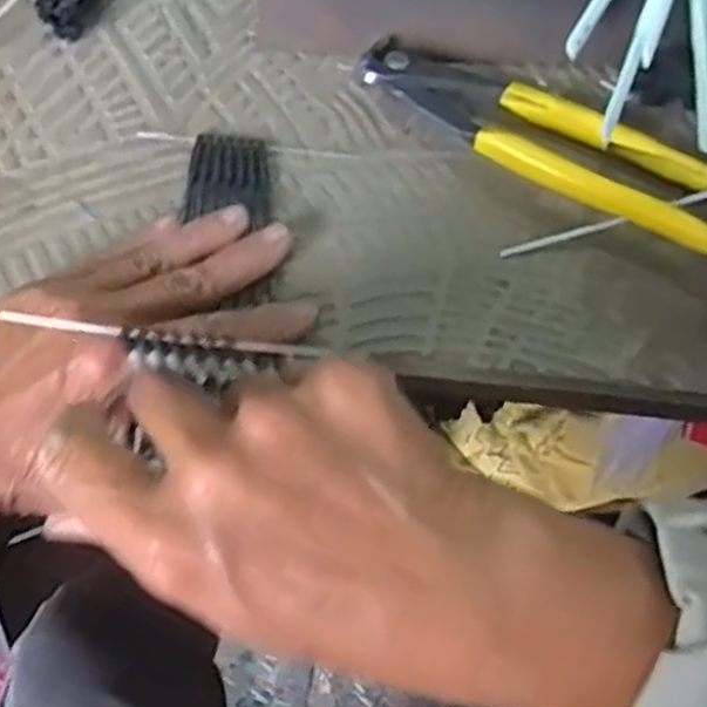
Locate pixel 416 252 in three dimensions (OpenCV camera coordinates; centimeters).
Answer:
(2.6, -4.2, 35.1)

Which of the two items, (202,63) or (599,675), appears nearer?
(599,675)

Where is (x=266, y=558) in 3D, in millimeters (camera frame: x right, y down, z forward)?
(-20, 47, 191)

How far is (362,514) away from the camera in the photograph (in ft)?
0.639

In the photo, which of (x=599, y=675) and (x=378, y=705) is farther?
(x=378, y=705)

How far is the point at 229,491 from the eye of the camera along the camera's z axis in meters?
0.190

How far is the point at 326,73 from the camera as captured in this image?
38.7cm

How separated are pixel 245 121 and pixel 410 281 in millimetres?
105

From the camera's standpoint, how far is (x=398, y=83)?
0.368 m

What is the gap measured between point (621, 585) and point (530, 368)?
5.59 inches

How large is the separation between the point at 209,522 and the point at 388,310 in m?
0.168

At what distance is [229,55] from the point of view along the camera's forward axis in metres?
0.386

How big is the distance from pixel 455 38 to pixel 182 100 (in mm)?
126

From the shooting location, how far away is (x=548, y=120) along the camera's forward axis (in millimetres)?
366

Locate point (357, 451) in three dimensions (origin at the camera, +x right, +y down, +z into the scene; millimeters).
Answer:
(1, 23, 196)

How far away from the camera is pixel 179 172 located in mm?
361

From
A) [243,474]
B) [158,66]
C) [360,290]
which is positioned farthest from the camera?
[158,66]

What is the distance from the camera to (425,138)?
373 millimetres

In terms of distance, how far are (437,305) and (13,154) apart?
0.191 m

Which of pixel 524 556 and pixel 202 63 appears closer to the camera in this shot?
pixel 524 556

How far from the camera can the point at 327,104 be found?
0.380 m

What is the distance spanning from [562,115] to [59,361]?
22.9 centimetres

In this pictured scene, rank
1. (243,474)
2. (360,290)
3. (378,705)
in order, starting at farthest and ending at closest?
(378,705)
(360,290)
(243,474)
